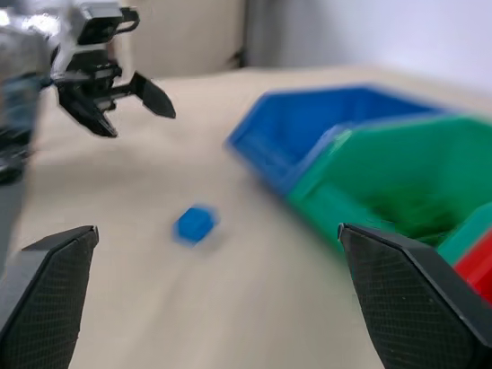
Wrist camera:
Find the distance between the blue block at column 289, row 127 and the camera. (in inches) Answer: About 14.9 in from the camera.
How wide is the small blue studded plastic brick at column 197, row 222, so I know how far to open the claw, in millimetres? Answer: 25 mm wide.
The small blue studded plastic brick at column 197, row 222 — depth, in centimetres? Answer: 27.7 cm.
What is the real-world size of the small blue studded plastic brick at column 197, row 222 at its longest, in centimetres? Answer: Roughly 3.6 cm at its longest.
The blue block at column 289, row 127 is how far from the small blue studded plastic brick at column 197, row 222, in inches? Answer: 6.7 in
